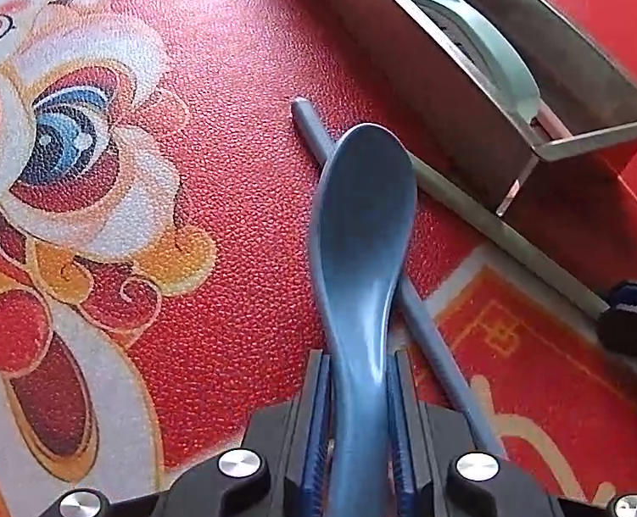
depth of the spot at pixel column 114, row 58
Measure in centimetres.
Around 20.4cm.
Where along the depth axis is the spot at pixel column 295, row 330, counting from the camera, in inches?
Approximately 5.8in.
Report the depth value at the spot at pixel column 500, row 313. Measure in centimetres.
Around 16.2cm.
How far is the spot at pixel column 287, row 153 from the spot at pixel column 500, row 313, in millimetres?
My estimate is 93mm.
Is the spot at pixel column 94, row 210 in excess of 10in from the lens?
No.
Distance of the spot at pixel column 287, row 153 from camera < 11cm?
No.
